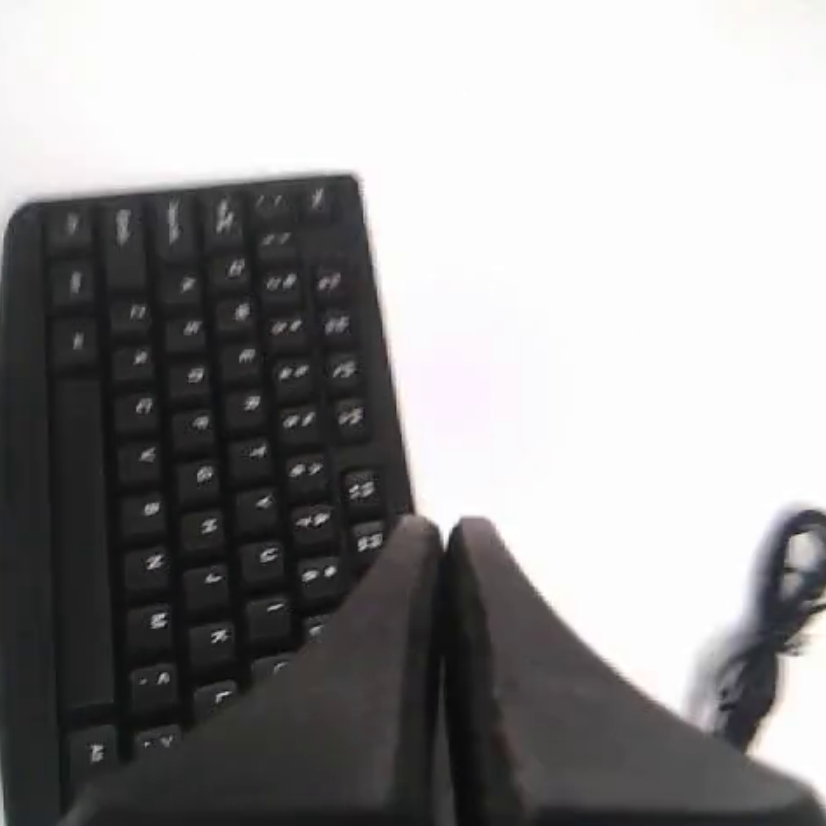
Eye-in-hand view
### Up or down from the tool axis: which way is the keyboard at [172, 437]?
down

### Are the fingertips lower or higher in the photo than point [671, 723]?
higher

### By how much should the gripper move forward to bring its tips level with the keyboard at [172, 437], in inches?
~7.3 inches

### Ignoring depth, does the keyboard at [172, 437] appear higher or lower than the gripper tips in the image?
higher

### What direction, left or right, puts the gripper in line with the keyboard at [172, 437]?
left

